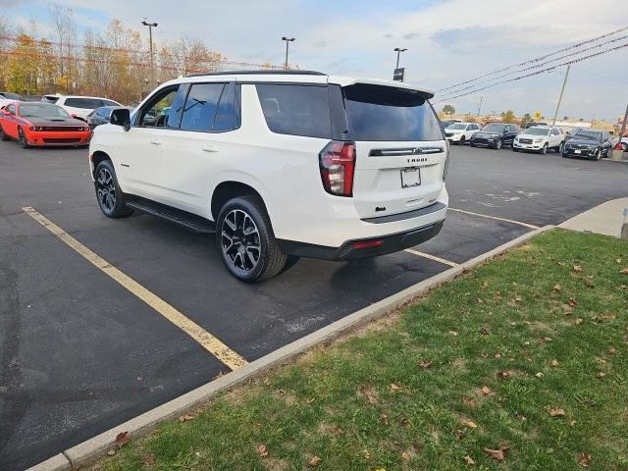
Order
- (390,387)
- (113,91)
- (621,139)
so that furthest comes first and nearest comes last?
(113,91) > (621,139) > (390,387)

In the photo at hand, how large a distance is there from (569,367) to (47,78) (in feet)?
190

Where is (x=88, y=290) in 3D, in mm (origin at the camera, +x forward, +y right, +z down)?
(4242, -2124, 523)

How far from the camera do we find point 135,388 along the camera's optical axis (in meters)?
2.89

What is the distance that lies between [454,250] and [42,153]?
43.9 feet

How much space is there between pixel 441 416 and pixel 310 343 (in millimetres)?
1074

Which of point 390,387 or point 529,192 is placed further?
point 529,192

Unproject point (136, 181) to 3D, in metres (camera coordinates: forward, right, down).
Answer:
(5.88, -2.31, -0.71)

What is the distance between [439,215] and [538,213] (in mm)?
5726

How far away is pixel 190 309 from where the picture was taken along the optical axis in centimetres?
401

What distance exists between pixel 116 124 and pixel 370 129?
12.5 ft

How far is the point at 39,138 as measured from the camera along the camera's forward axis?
1462 cm

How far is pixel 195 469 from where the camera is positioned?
222 cm

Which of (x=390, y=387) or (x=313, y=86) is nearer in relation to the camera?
(x=390, y=387)

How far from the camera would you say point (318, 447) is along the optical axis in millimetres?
2404

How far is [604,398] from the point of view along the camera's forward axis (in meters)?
2.92

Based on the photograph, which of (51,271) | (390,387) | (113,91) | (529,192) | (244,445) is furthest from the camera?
(113,91)

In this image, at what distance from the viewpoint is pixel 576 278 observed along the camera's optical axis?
16.4ft

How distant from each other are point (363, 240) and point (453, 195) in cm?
764

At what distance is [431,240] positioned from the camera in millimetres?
6516

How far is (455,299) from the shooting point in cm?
432

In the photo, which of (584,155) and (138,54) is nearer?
(584,155)

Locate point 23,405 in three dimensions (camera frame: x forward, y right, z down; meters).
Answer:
(2.67, -1.72, 1.01)
